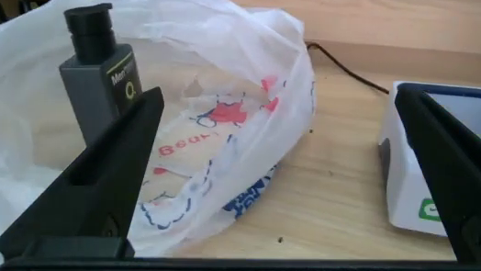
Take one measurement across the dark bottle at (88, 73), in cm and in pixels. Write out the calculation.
Physical span ≈ 6.0 cm
Endpoints: (63, 82), (134, 58)
Apparent span = √((134 − 63)² + (82 − 58)²) = 75 px
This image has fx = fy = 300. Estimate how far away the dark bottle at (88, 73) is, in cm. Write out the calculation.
Distance = focal length × physical span ÷ apparent span = 300 × 6.0 ÷ 75 = 24.0 cm
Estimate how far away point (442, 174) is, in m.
0.09
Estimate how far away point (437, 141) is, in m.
0.09
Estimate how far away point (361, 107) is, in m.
0.37
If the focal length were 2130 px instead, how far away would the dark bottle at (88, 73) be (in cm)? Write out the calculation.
Distance = focal length × physical span ÷ apparent span = 2130 × 6.0 ÷ 75 = 170.4 cm
